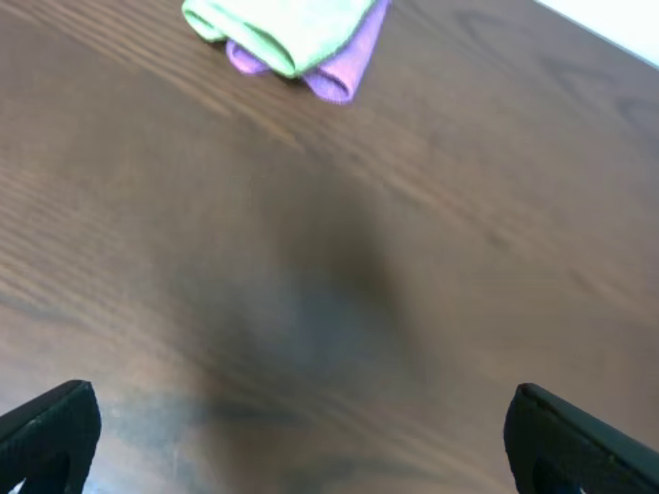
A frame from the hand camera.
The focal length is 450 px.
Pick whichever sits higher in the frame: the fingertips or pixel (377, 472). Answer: In the frame, the fingertips appear higher than pixel (377, 472).
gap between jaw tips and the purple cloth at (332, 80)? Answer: The fingertips are 32.2 centimeters from the purple cloth at (332, 80).
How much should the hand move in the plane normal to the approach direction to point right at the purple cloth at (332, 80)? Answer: The sideways and vertical offset from the gripper's axis to the purple cloth at (332, 80) is 2.8 centimeters to the right and 3.5 centimeters up.
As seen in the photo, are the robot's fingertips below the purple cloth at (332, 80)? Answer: Yes.
